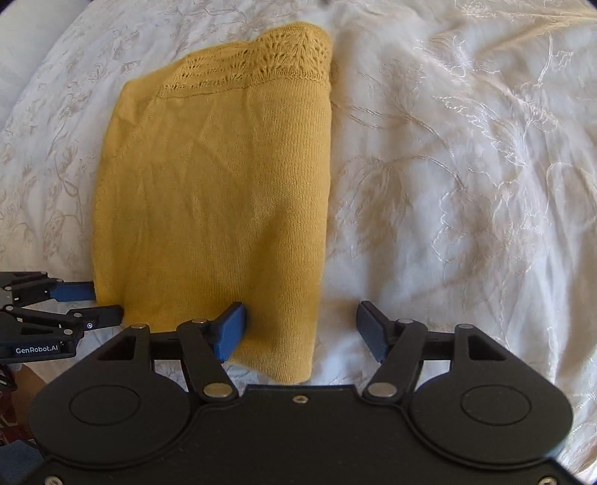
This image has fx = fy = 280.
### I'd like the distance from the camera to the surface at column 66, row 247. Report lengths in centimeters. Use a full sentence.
In this image, the depth of the surface at column 66, row 247 is roughly 21 centimeters.

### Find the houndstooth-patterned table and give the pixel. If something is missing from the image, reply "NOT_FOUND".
NOT_FOUND

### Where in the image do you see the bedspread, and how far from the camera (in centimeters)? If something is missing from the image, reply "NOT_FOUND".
column 466, row 187, 13 centimeters

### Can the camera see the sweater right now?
Yes.

